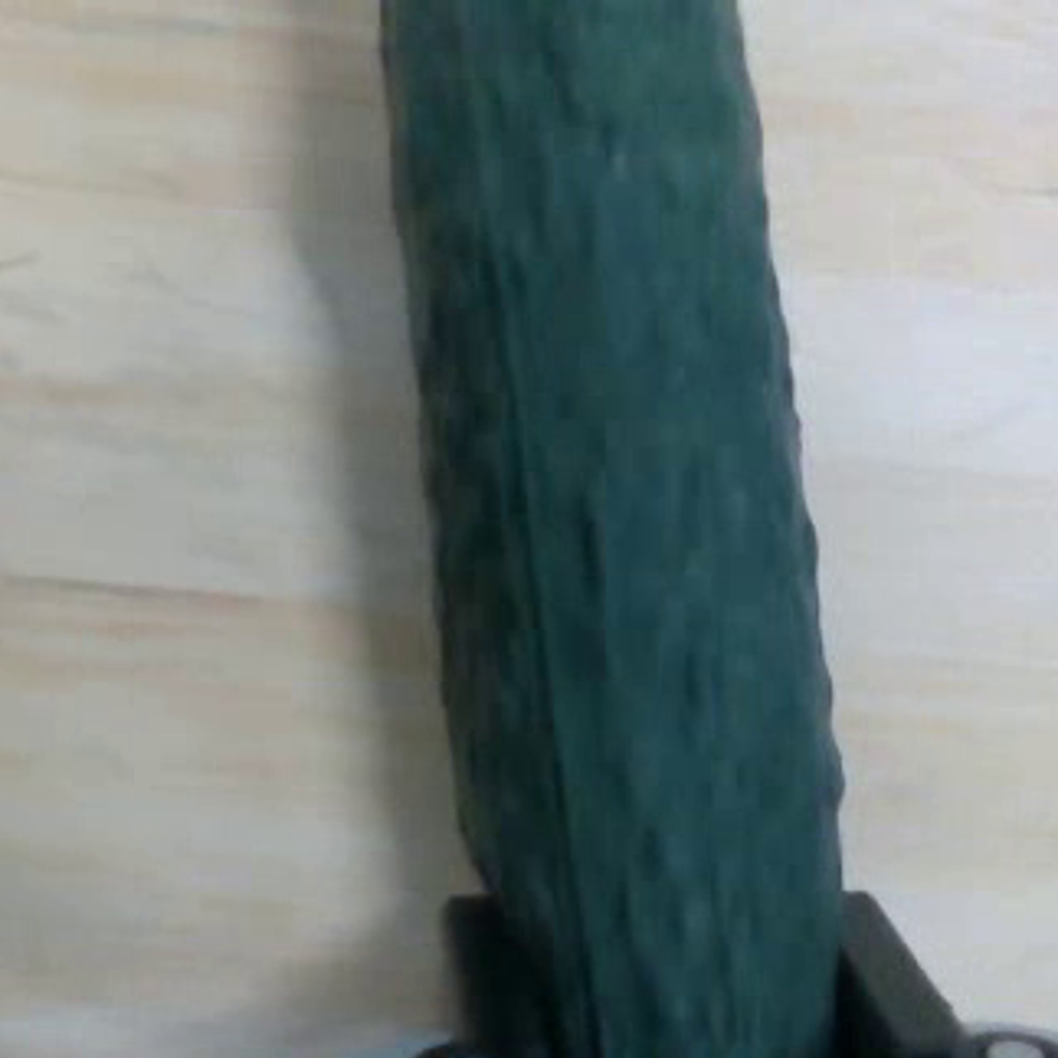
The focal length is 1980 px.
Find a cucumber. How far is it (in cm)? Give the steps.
Pixel: (620, 587)
Edge pixels: (444, 674), (821, 633)
Size in the image = sqrt((821 - 444)^2 + (674 - 633)^2) = 379 px
Actual size: about 3.5 cm
Depth = focal length * actual size / size in the image = 1980 * 3.5 / 379 = 18.3 cm
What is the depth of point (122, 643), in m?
0.219
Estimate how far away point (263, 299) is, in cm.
23.3
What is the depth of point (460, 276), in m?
0.184
